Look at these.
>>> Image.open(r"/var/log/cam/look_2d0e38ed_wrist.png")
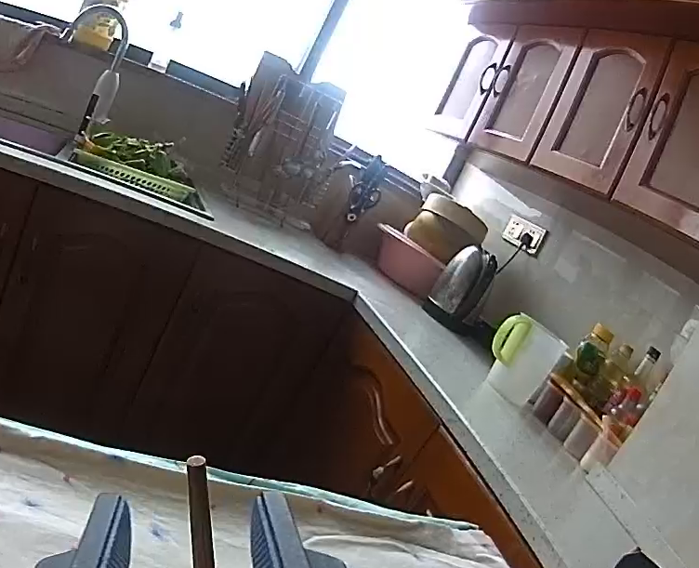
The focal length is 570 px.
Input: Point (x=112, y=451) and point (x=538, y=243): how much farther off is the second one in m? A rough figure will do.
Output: About 1.2 metres
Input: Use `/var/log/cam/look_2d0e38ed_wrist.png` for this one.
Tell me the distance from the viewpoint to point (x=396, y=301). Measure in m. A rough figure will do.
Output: About 1.4 metres
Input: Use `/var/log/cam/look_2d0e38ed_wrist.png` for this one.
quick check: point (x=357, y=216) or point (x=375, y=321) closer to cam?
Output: Point (x=375, y=321)
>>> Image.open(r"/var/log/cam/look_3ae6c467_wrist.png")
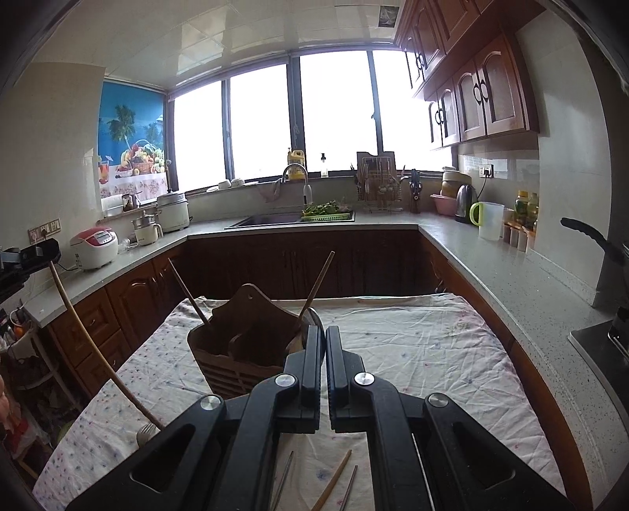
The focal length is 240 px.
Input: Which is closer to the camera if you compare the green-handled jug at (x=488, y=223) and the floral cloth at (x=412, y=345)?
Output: The floral cloth
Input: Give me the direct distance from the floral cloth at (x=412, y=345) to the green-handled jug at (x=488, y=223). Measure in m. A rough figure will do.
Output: About 0.8 metres
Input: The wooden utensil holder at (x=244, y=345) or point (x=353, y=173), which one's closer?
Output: The wooden utensil holder at (x=244, y=345)
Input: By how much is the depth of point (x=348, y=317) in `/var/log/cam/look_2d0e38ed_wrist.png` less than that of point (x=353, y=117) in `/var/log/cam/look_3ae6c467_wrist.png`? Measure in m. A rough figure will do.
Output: 0.4 metres
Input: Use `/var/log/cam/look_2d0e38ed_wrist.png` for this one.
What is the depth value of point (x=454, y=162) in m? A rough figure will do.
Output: About 2.1 metres
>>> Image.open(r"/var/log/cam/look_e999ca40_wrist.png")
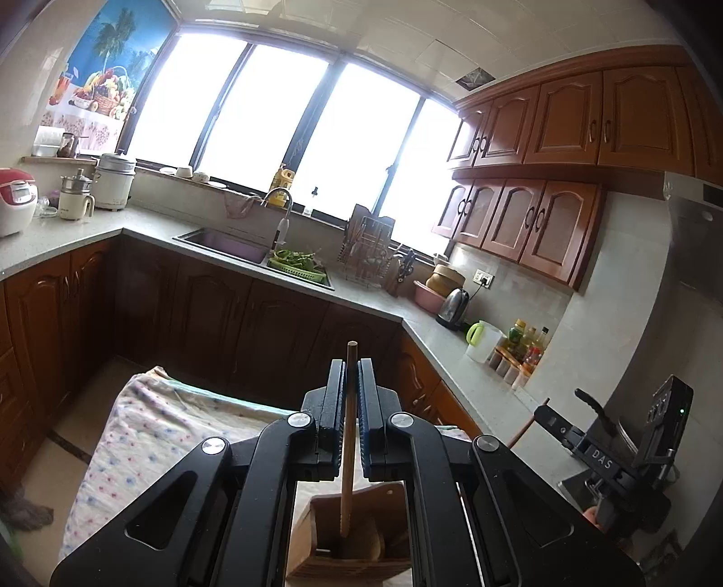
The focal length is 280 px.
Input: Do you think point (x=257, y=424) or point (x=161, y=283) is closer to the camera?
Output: Point (x=257, y=424)
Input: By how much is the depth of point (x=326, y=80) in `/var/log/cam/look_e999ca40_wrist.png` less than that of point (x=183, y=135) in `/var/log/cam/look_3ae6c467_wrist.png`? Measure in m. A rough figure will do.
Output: 0.4 metres
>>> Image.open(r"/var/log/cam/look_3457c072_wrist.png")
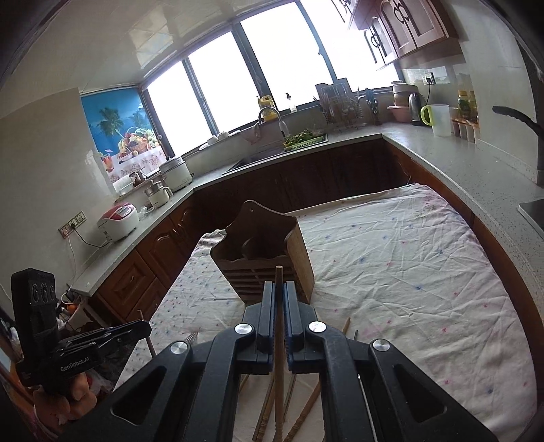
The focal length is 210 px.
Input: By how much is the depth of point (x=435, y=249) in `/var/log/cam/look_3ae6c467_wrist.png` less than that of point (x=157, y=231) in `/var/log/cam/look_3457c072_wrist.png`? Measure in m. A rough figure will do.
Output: 0.3 metres
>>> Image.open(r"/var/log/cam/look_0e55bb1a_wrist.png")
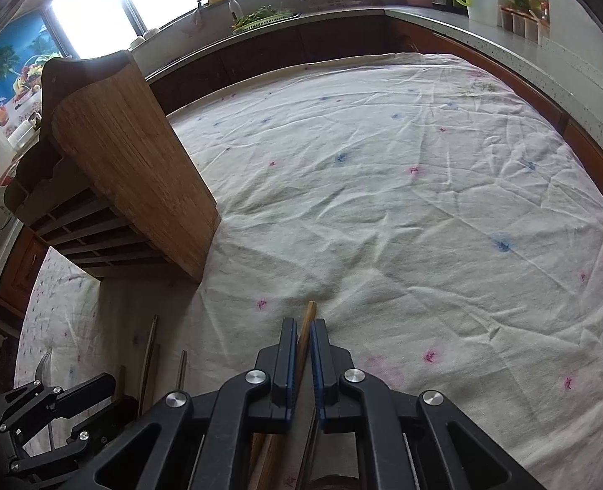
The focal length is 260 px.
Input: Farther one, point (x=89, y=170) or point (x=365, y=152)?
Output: Point (x=365, y=152)
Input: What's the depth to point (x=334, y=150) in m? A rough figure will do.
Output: About 0.2 metres
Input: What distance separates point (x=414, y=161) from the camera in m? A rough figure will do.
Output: About 0.2 metres
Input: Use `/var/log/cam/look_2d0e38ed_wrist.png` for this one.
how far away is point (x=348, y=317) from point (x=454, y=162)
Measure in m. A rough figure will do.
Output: About 1.1 metres
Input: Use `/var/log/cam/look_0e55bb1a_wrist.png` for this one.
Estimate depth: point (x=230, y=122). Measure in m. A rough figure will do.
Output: About 0.3 metres
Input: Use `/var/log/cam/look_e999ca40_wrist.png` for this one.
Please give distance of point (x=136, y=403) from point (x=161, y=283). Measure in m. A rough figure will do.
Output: About 0.9 metres
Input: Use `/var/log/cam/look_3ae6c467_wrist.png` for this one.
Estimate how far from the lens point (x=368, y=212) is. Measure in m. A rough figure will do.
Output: About 1.6 metres
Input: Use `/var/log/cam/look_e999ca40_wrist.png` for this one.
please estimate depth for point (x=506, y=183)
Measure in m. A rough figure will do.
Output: About 1.2 metres
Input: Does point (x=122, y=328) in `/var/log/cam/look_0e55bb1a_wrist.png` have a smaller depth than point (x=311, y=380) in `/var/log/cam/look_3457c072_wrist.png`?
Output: Yes
